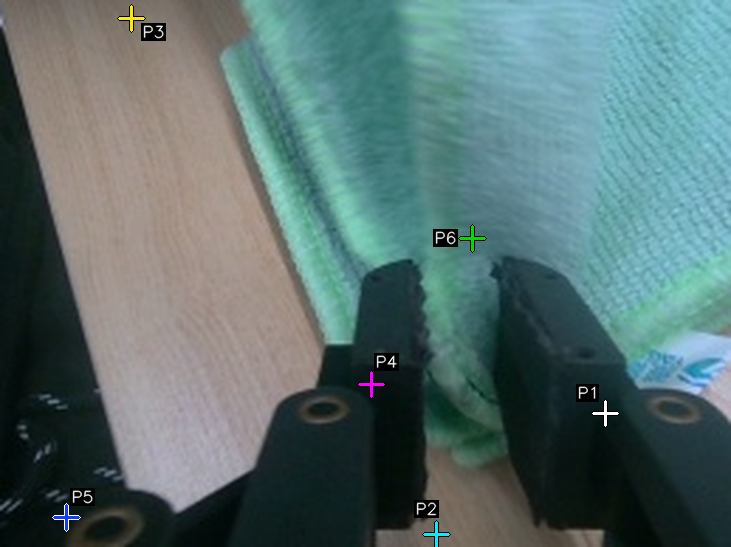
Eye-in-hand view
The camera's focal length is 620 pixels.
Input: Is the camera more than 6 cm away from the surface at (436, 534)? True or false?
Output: true
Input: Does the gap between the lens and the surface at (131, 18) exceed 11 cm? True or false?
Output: true
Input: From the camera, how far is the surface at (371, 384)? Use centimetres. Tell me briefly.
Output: 7.2 cm or so.
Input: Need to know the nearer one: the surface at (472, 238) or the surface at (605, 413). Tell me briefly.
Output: Closer: the surface at (605, 413)
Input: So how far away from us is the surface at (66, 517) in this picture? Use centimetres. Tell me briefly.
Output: Looks like 5.7 cm.
